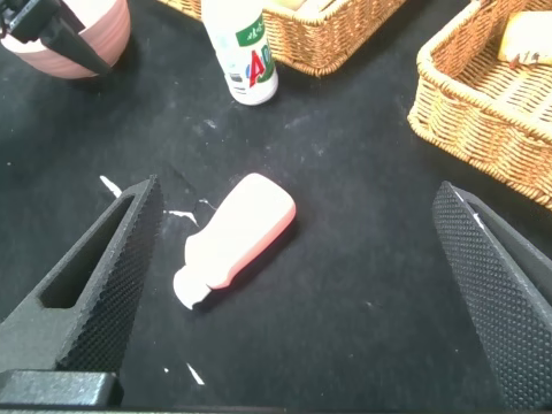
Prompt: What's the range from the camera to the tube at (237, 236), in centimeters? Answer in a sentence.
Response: The tube at (237, 236) sits about 29.0 centimetres away.

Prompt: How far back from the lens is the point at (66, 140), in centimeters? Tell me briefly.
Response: Somewhere near 41.9 centimetres.

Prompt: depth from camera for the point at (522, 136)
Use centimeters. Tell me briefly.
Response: Around 25.0 centimetres.

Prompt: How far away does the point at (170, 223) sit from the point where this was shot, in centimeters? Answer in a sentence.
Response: The point at (170, 223) sits about 33.9 centimetres away.

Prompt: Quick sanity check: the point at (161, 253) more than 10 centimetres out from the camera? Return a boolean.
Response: true

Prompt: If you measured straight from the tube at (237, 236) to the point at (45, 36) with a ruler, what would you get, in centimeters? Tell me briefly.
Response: About 25.9 centimetres apart.

